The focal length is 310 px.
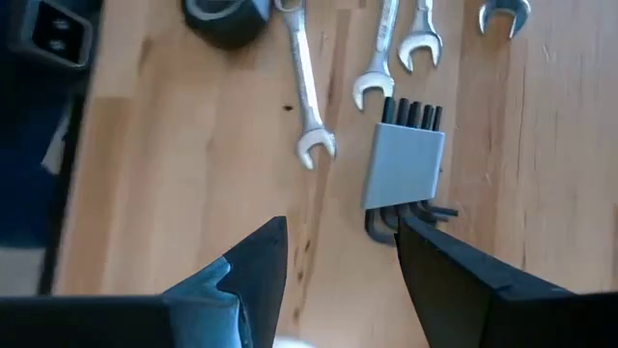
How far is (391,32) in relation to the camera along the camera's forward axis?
21.9cm

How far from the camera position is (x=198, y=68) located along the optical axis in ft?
0.854

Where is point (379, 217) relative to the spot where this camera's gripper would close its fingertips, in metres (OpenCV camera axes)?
(0.029, 0.007, 0.089)

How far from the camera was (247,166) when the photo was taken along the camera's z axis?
23.9 cm

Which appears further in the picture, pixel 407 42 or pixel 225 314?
pixel 407 42

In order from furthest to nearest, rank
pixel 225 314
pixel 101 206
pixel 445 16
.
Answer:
pixel 101 206 > pixel 445 16 > pixel 225 314

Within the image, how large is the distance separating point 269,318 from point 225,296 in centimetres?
2.8

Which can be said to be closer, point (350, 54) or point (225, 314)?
point (225, 314)

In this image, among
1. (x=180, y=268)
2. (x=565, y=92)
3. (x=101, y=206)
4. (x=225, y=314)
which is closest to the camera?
(x=225, y=314)

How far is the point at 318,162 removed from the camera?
0.224 metres

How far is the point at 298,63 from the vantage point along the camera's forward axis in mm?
234

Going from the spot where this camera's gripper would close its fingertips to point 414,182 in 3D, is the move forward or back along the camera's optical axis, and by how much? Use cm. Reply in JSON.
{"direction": "forward", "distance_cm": 8.4}

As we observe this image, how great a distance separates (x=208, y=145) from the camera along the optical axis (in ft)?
0.822

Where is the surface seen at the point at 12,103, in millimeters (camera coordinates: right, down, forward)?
(-301, -71, 307)

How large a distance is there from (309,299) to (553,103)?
0.199 m

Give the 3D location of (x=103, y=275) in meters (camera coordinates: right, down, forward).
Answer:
(-0.182, 0.085, 0.265)

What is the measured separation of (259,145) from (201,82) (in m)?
0.077

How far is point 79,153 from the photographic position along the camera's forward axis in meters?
0.286

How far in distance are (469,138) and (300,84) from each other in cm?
12.2

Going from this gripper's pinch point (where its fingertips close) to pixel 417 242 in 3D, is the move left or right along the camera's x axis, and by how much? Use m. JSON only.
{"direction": "right", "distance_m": 0.018}

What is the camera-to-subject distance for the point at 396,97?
0.214 m

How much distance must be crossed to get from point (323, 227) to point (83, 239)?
21.9 cm

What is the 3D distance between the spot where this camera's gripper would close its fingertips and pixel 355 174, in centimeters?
11.1

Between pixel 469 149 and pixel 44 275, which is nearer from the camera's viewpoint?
pixel 469 149

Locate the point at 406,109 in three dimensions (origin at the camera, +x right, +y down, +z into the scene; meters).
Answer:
(0.058, -0.043, 0.203)

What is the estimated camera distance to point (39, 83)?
0.275 meters

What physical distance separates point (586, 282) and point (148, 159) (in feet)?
1.042
